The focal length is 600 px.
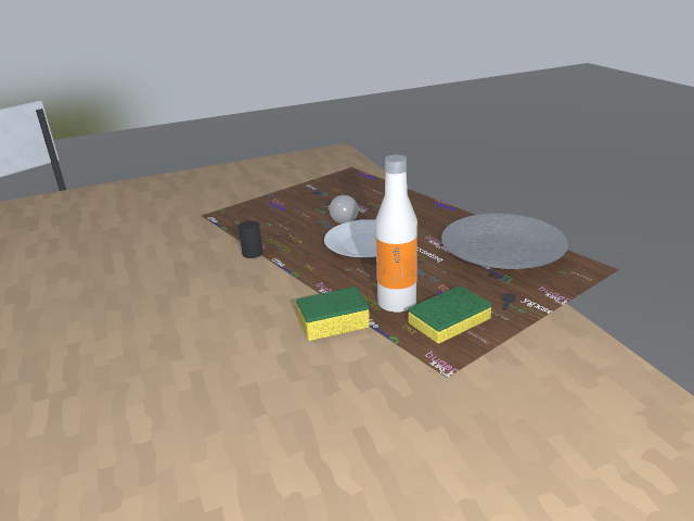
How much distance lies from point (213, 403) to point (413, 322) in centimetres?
30.0

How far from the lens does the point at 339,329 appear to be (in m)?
0.85

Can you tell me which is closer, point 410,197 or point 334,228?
point 334,228

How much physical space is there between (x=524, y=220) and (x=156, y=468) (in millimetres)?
768

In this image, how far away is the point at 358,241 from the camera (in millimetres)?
1104

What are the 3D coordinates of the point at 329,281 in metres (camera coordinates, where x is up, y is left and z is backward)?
(-0.035, 0.030, -0.990)

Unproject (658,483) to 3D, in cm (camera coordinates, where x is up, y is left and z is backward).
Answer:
(-22.6, -31.6, -60.7)

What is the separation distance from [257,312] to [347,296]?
0.15 m

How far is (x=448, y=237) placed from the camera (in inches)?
42.07

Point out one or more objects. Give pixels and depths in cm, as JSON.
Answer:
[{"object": "sponge", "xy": [449, 314], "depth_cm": 84.2}, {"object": "plate", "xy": [504, 241], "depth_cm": 107.6}, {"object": "bottle", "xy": [396, 241], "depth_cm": 84.4}]

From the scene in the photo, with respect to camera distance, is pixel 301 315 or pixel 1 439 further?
pixel 301 315

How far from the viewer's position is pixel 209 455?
2.195ft

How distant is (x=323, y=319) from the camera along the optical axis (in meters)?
0.84

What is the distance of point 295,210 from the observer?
4.117 ft

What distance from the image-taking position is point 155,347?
85.2cm

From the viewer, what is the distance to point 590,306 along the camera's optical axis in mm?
2427

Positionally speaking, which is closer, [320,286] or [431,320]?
[431,320]

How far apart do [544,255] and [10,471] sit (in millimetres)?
827
